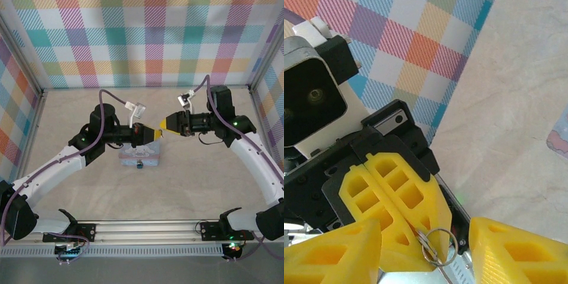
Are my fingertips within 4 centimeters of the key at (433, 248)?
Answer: yes
